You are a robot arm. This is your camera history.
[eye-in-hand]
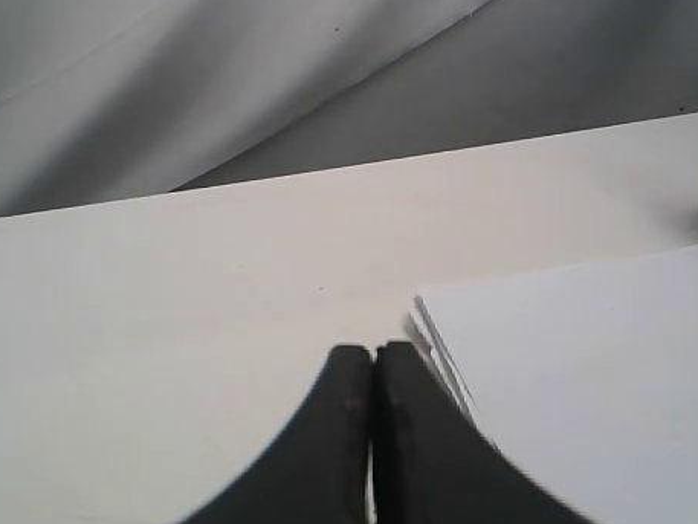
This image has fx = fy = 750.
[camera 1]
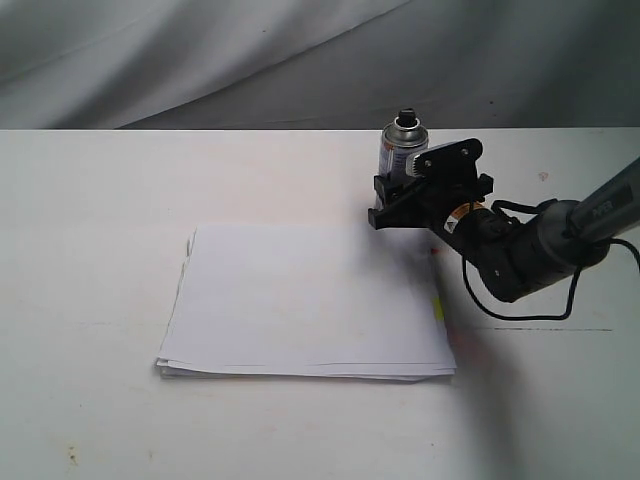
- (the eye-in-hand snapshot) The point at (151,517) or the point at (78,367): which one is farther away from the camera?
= point at (78,367)
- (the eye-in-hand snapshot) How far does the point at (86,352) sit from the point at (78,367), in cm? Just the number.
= 1.6
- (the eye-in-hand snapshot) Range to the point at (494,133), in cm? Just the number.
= 107.8
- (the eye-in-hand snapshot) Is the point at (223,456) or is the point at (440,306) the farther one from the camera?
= point at (440,306)
